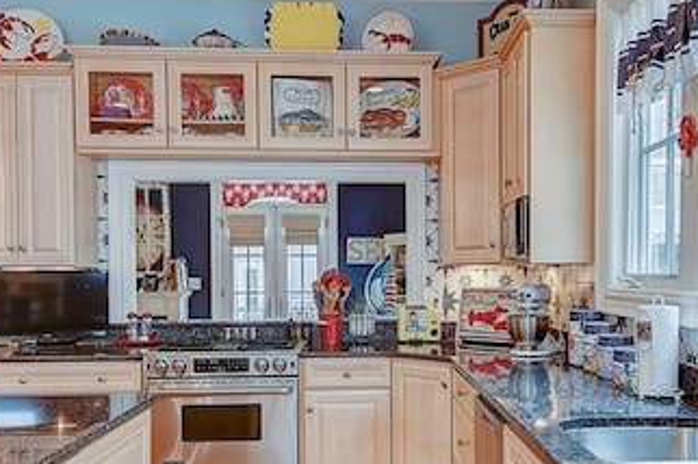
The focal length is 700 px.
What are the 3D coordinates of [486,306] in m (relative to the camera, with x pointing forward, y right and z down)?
(3.68, 0.74, 0.40)

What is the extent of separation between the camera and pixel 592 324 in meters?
2.78

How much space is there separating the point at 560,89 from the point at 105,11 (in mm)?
2736

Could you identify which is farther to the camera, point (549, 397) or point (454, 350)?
point (454, 350)

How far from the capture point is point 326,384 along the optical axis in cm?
362

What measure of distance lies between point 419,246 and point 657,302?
6.68 feet

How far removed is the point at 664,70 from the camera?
7.44ft

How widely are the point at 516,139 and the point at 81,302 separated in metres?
2.62

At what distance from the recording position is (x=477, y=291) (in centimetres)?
378

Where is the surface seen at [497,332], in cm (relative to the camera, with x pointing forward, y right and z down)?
(359, 78, 53)

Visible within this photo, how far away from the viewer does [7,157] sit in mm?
4025

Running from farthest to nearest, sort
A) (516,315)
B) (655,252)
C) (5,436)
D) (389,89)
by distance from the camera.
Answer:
(389,89)
(516,315)
(655,252)
(5,436)

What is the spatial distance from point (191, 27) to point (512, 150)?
2.12m

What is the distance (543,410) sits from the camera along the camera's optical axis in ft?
6.48

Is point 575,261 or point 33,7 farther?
point 33,7

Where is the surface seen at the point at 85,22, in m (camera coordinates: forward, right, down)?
(4.32, -1.50, -1.20)

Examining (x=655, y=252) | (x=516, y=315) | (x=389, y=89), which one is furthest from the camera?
(x=389, y=89)

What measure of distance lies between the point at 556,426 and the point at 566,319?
1.59m

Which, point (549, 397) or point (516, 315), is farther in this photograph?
point (516, 315)

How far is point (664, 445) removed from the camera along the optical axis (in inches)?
70.3

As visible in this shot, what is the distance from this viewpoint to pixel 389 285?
4.23 m

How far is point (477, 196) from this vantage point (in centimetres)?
372

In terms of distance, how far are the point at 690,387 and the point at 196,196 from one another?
305 centimetres
